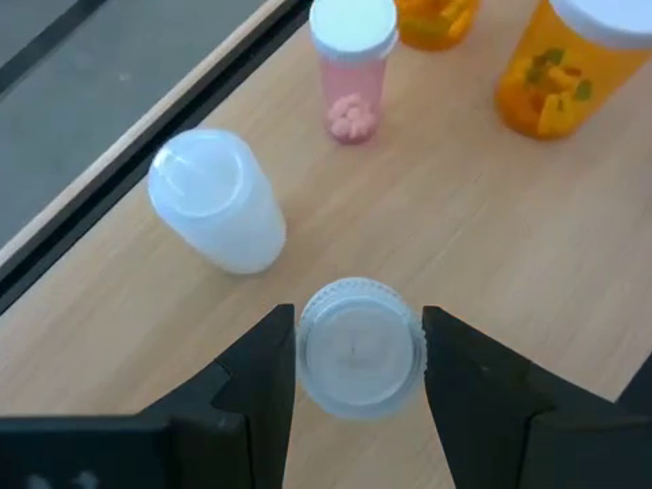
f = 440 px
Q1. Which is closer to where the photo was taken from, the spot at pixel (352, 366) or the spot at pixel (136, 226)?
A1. The spot at pixel (352, 366)

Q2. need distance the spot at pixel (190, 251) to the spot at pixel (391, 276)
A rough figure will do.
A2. About 8 cm

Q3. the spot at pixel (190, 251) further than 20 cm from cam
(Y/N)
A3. N

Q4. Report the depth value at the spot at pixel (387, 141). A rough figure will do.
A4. About 18 cm

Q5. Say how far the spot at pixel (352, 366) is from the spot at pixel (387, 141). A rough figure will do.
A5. About 11 cm

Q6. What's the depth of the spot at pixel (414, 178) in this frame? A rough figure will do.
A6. About 18 cm

